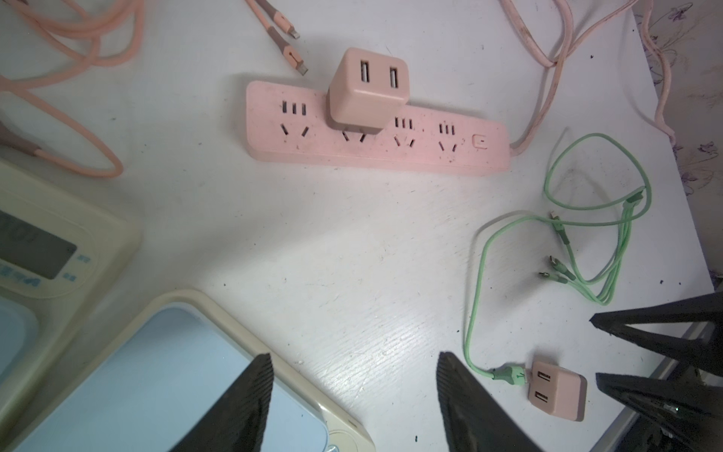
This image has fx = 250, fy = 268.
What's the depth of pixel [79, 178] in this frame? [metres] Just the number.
0.145
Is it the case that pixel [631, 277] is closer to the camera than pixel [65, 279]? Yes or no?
No
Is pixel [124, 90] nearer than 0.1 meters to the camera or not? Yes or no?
No
